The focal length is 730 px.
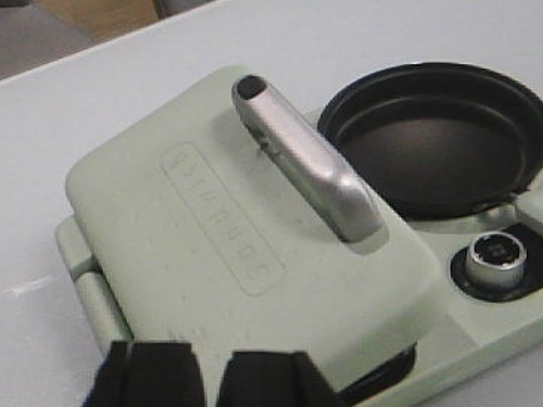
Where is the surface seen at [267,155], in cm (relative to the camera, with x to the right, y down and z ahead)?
(-0.2, -3.0, 46.3)

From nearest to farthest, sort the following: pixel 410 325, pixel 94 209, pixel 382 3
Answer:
pixel 410 325 → pixel 94 209 → pixel 382 3

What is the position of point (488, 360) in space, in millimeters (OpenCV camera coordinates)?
(128, 93, 443)

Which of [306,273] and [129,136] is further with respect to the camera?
[129,136]

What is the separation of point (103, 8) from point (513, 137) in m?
2.31

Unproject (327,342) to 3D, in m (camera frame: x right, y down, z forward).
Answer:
(0.028, 0.071, 0.374)

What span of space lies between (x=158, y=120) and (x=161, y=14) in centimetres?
80.4

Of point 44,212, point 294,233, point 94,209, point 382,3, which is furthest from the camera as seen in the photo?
point 382,3

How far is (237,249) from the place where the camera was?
42.5 cm

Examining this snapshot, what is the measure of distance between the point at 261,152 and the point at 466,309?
156 millimetres

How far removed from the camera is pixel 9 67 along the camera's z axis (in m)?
1.41

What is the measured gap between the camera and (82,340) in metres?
0.53

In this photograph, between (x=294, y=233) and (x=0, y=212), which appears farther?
(x=0, y=212)

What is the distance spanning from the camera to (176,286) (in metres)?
0.42

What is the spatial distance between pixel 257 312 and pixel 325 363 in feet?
0.15

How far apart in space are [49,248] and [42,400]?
5.95 inches

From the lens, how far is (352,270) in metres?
0.39

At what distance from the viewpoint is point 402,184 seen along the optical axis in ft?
1.76

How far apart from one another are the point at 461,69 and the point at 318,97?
0.530 feet

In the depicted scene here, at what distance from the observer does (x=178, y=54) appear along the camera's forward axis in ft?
2.64

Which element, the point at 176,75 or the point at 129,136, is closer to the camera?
the point at 129,136

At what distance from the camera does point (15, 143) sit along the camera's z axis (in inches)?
28.33

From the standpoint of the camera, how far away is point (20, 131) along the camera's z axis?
2.405 feet
